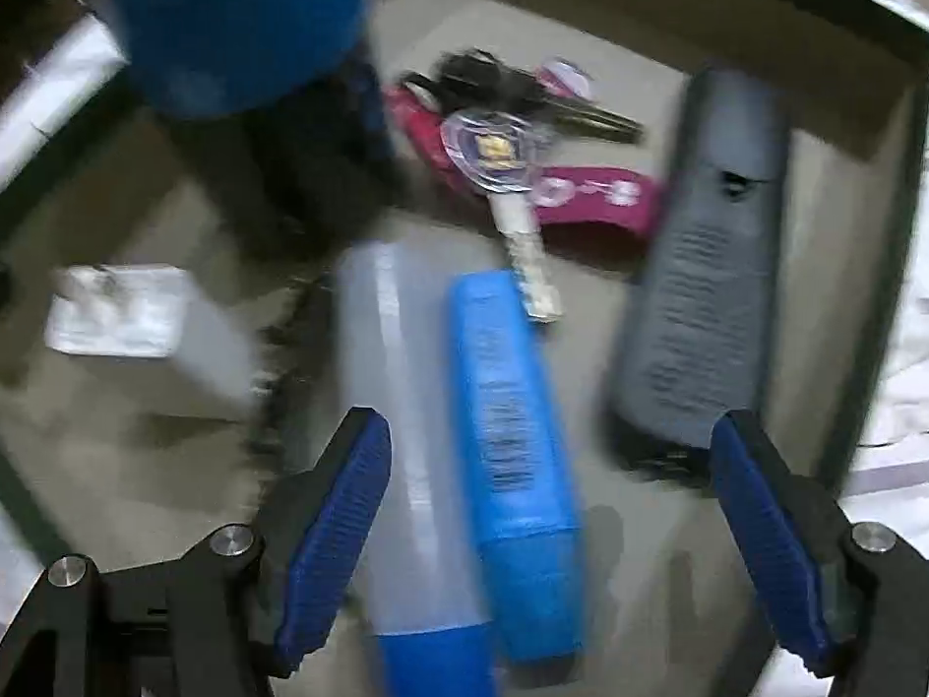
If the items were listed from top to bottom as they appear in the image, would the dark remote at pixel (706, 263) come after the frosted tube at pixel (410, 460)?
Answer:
No.
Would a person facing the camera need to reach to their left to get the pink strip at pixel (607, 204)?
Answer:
Yes.
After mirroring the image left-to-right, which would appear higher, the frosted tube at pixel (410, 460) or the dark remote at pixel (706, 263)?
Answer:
The dark remote.
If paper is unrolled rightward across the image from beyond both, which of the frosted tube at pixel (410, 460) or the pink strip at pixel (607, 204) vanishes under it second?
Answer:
The pink strip.
